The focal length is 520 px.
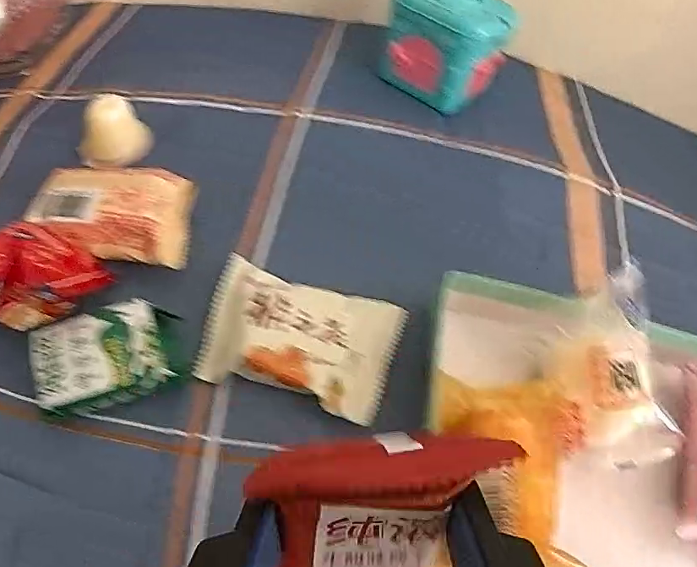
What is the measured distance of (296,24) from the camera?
1.413 feet

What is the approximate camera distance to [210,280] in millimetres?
270

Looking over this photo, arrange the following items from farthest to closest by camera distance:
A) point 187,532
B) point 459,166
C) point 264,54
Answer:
point 264,54 > point 459,166 > point 187,532

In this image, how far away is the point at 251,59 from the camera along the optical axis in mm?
386

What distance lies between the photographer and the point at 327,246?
0.957ft

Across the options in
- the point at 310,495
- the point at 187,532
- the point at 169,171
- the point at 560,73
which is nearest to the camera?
the point at 310,495

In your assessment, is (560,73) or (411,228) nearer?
(411,228)

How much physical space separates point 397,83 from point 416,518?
13.85 inches

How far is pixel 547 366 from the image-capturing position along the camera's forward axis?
0.242 meters

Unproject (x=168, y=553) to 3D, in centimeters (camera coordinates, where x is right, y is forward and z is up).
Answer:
(-7.9, 19.1, -11.3)

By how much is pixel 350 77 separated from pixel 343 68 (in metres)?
0.014

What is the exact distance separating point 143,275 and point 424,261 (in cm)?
15.7

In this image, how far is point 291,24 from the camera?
1.403ft

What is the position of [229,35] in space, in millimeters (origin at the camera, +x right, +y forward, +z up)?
(-102, 406, 216)

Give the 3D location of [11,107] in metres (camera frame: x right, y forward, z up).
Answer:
(-0.261, 0.330, 0.148)

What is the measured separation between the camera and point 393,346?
10.34 inches

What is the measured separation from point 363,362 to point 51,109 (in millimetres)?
301

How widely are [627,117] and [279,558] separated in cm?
50.6

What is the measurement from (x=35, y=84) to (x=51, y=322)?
24.3cm

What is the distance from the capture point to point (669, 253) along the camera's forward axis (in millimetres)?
342

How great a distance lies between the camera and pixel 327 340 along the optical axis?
24.1 centimetres

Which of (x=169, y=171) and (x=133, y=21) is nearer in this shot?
(x=169, y=171)

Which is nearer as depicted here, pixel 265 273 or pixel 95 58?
pixel 265 273
